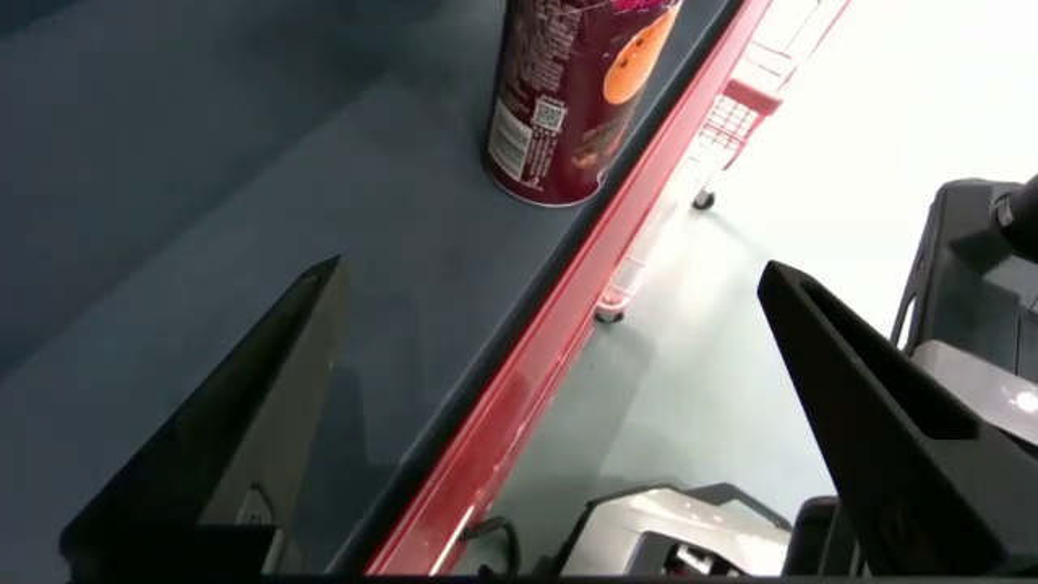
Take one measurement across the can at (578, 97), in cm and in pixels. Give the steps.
Real size ≈ 5.9 cm
Endpoints: (498, 85), (634, 106)
Size in the image = √((634 − 498)² + (106 − 85)²) = 138 px
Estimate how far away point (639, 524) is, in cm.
94.8
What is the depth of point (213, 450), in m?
0.075
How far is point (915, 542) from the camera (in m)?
0.078
